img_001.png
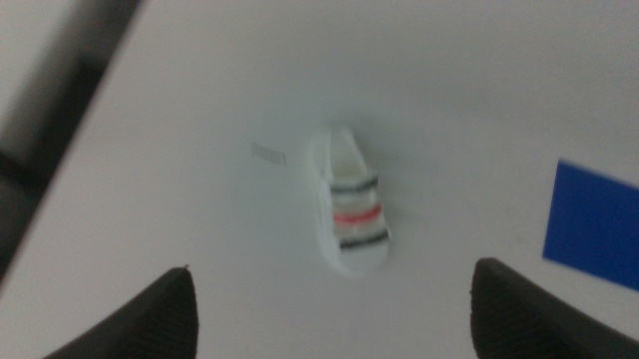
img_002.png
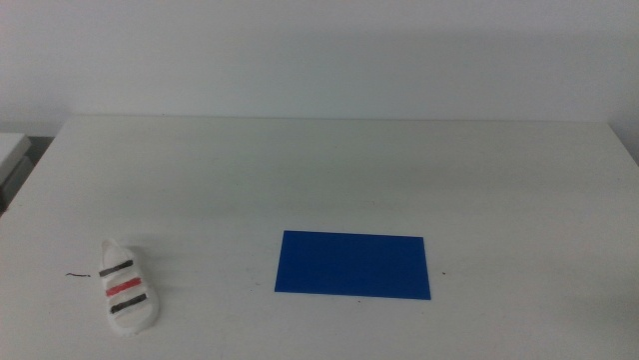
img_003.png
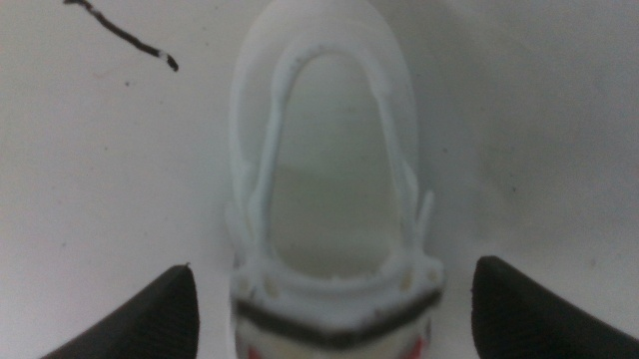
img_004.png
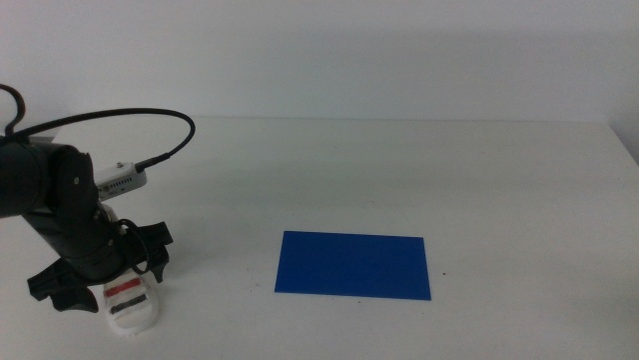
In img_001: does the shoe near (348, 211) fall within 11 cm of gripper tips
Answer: no
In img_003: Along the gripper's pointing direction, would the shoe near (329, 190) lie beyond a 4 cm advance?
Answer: no
